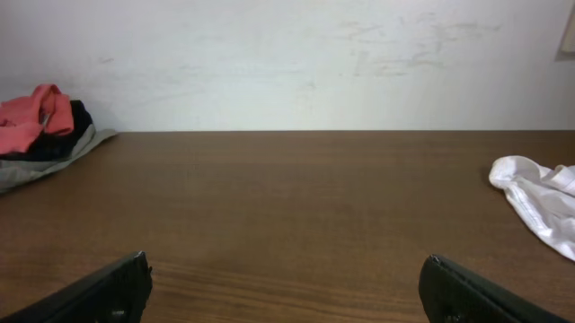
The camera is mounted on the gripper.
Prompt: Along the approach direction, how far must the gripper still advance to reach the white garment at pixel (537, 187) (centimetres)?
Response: 24.6 cm

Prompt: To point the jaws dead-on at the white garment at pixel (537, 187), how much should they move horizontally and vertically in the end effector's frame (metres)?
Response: 0.316 m to the right and 0.111 m down

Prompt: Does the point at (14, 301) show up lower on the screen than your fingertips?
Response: yes

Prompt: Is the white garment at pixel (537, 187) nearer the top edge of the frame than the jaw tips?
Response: yes

